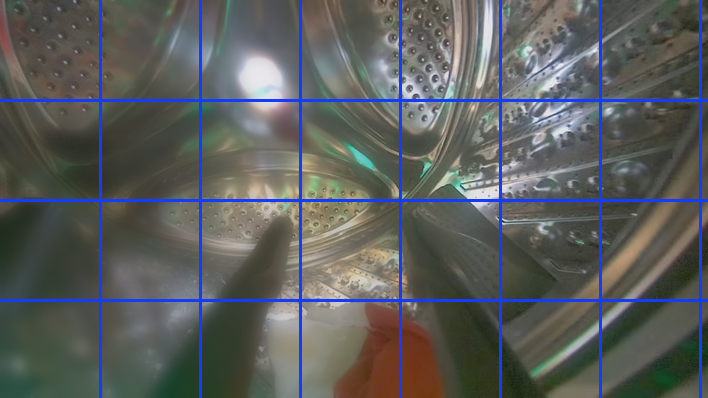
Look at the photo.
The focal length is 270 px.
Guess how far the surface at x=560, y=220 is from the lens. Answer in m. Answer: Approximately 0.204 m.
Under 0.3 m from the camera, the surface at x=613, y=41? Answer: Yes
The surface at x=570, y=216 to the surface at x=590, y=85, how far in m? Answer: Around 0.094 m.
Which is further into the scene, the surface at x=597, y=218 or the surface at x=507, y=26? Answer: I think the surface at x=507, y=26.
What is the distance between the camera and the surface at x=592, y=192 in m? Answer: About 0.186 m from the camera.
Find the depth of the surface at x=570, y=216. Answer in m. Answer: 0.199 m or so.
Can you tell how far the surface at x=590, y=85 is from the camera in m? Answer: That's 0.183 m.
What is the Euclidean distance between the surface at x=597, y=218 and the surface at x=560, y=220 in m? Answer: They're about 0.025 m apart.
